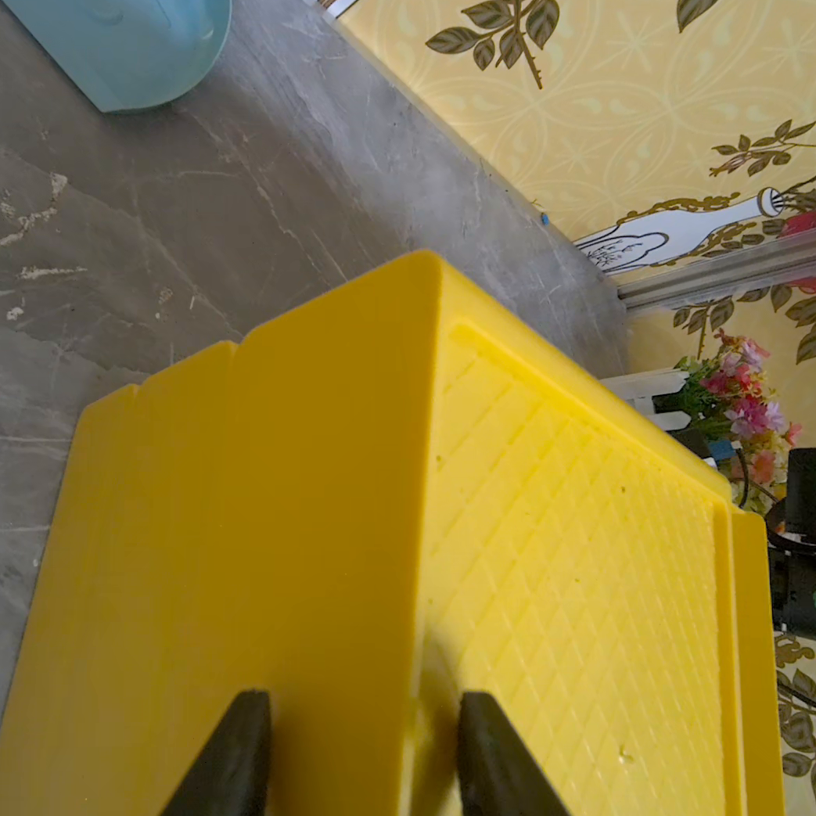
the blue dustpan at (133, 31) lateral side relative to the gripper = left
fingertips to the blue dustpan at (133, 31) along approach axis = 0.283 m
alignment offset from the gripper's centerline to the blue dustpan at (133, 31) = left 0.119 m, then up 0.139 m
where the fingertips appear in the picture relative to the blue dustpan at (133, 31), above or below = below
